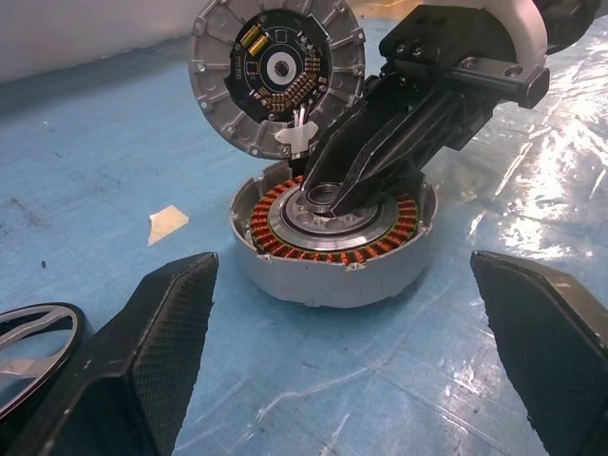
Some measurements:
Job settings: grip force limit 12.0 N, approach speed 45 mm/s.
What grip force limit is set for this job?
The grip force limit is set to 12.0 N.
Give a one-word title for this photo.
Disassembly
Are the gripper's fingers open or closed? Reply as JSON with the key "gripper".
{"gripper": "open"}
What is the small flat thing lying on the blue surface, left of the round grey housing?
A torn piece of beige tape or paper
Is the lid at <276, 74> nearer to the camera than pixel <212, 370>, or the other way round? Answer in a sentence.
From the camera's viewpoint, the closer of pixel <212, 370> and the lid at <276, 74> is pixel <212, 370>.
